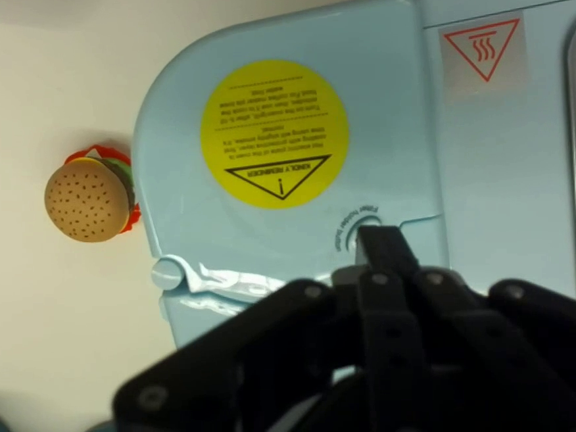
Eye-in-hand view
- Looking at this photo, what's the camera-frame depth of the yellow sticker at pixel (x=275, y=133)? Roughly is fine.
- 21 cm
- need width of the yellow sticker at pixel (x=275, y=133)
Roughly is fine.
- 7 cm
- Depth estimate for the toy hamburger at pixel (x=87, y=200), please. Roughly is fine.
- 37 cm
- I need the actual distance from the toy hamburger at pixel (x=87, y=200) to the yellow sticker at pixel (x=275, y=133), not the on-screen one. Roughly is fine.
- 22 cm
